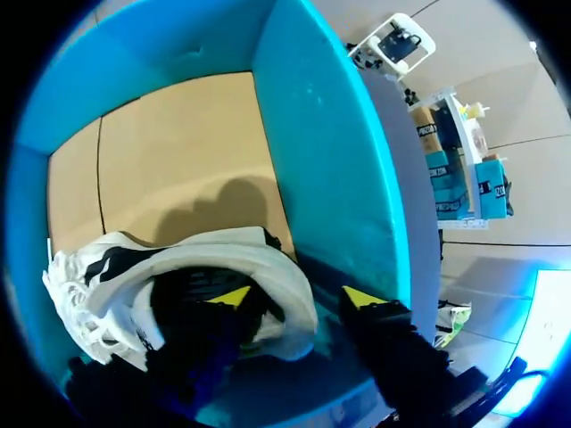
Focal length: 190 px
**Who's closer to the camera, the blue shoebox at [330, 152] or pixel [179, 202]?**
The blue shoebox at [330, 152]

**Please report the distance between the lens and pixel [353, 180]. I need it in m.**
0.089 meters

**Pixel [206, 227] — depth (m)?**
0.166 meters

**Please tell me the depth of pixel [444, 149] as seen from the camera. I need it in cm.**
80.3 centimeters

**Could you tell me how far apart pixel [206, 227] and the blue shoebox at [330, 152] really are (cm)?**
13.4 centimeters

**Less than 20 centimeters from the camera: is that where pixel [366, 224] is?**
Yes

